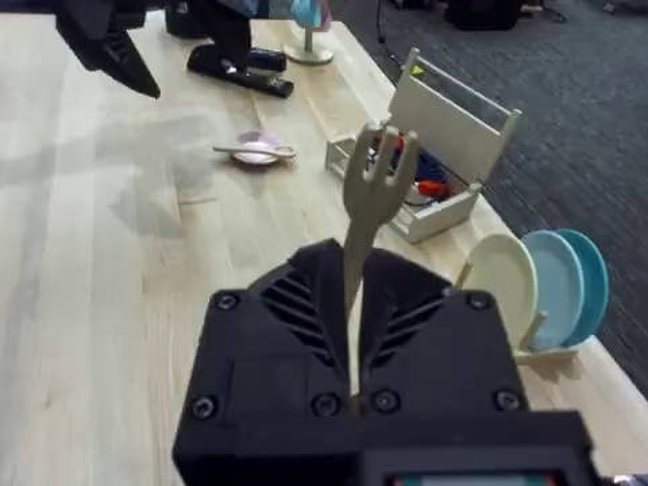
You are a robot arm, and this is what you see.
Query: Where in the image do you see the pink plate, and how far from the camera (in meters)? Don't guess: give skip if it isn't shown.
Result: x=258, y=158, 0.670 meters
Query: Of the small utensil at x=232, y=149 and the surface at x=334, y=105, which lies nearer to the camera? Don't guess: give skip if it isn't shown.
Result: small utensil at x=232, y=149
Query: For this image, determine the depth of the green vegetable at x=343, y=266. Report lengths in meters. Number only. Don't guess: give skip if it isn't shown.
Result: skip
